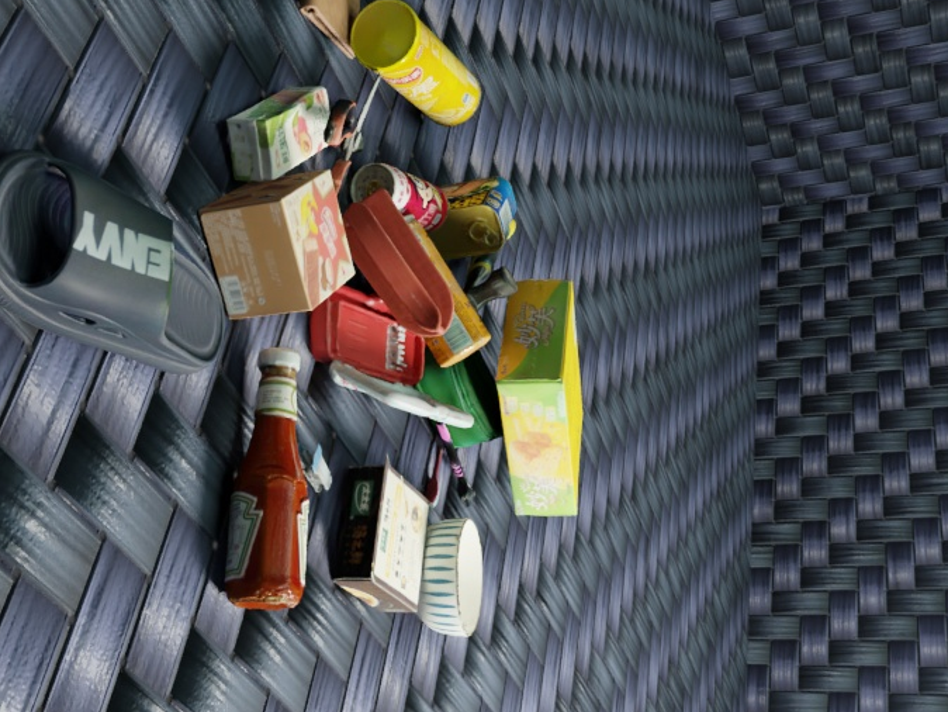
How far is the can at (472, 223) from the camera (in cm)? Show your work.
Edges: (428, 232), (514, 231)
Real span ≈ 9.4 cm
Span in the image = √((514 − 428)² + (232 − 231)²) = 86 px
Focal length ≈ 1290 px
Distance = focal length × real span ÷ span in the image = 1290 × 9.4 ÷ 86 = 141.0 cm
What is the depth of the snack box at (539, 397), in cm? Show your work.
Edges: (530, 279), (548, 516)
Real span ≈ 25.2 cm
Span in the image = √((548 − 530)² + (516 − 279)²) = 238 px
Distance = focal length × real span ÷ span in the image = 1290 × 25.2 ÷ 238 = 136.6 cm
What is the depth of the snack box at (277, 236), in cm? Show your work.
Edges: (211, 260), (346, 233)
Real span ≈ 11.1 cm
Span in the image = √((346 − 211)² + (260 − 233)²) = 138 px
Distance = focal length × real span ÷ span in the image = 1290 × 11.1 ÷ 138 = 103.8 cm
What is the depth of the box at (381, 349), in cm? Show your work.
Edges: (329, 297), (471, 427)
Real span ≈ 18.2 cm
Span in the image = √((471 − 329)² + (427 − 297)²) = 193 px
Distance = focal length × real span ÷ span in the image = 1290 × 18.2 ÷ 193 = 121.6 cm
